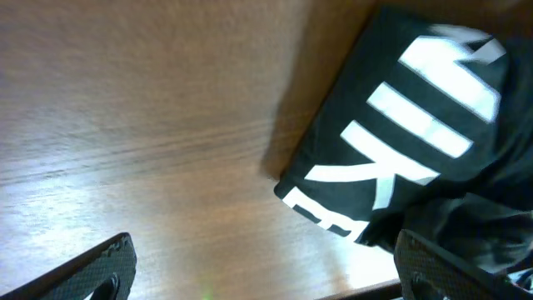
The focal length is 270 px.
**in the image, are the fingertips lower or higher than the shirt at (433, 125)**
lower

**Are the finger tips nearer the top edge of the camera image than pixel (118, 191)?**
no

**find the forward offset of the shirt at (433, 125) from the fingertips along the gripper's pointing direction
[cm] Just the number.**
8.9

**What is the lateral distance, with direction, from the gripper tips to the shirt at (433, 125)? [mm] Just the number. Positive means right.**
106

